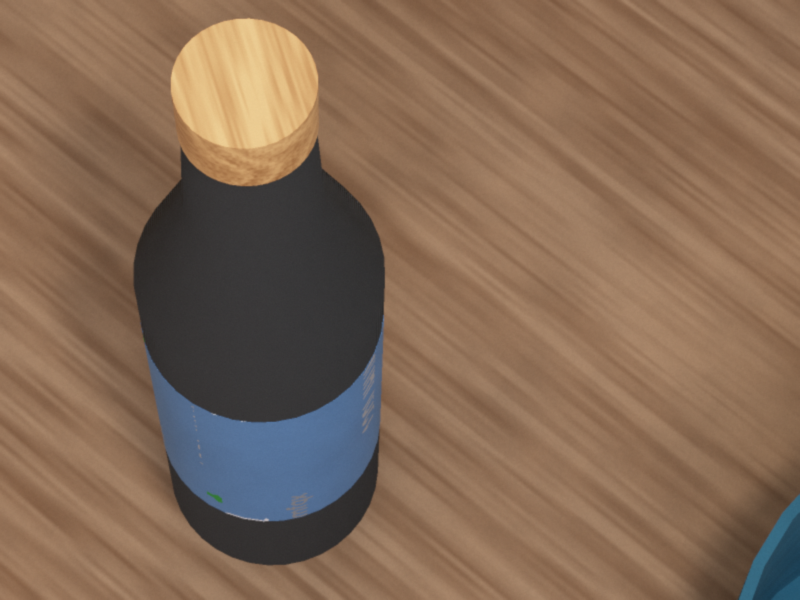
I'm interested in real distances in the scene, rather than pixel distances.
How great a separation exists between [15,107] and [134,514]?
0.453 feet

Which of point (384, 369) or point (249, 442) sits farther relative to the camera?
point (384, 369)

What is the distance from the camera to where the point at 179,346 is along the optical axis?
57.0 cm

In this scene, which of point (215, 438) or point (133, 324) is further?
point (133, 324)

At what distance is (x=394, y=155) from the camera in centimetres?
75.2

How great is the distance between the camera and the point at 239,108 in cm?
49.6

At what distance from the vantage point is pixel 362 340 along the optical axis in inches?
22.82

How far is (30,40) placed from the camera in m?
0.77

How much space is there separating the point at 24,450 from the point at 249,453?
121 millimetres

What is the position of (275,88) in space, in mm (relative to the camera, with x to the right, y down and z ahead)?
(-25, -43, 498)

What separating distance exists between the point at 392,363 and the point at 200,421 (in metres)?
0.13

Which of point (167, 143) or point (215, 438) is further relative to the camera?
point (167, 143)

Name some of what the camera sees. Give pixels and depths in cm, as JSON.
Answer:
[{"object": "bottle", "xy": [261, 307], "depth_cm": 55.2}]

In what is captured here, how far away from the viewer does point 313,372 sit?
1.879 ft

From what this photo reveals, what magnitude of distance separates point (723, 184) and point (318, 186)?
246 millimetres

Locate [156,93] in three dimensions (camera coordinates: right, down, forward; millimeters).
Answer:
(-75, -64, 758)

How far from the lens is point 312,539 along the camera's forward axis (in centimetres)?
68.4

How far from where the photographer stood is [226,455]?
0.62m
